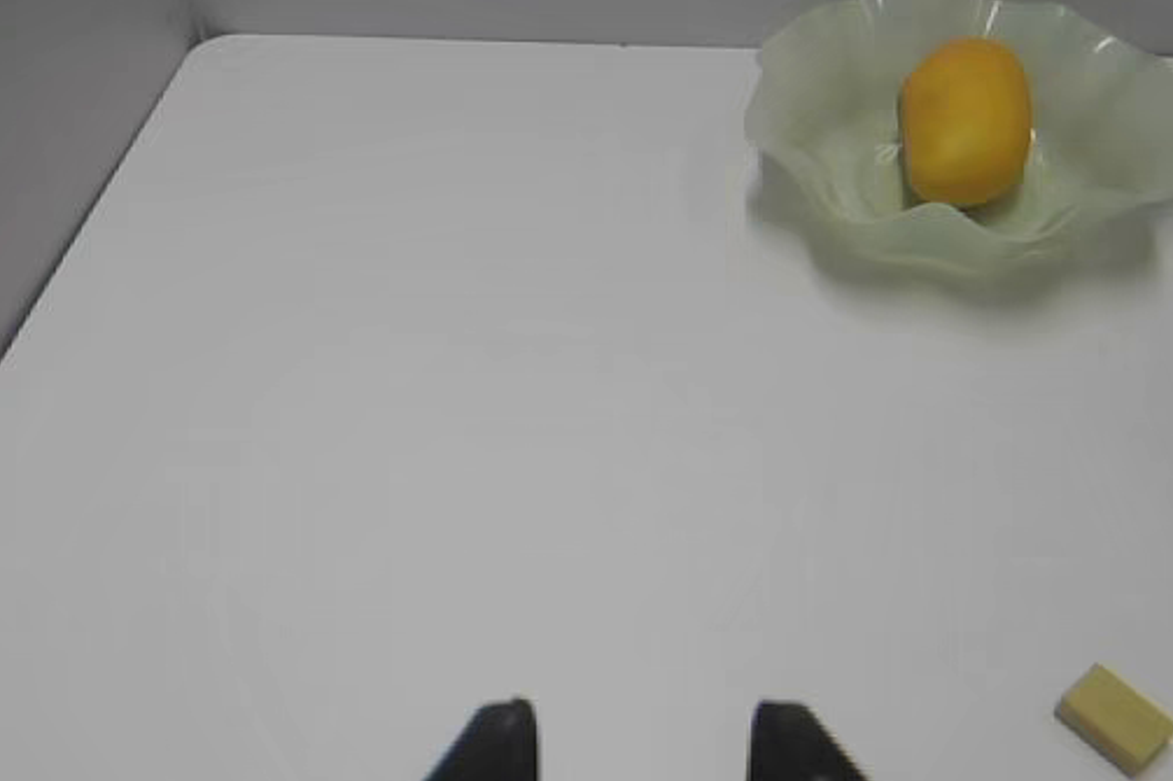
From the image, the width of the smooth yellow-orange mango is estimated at 6.0 centimetres.
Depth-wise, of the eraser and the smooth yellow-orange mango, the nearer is the eraser.
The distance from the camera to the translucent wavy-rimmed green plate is 57.8 centimetres.
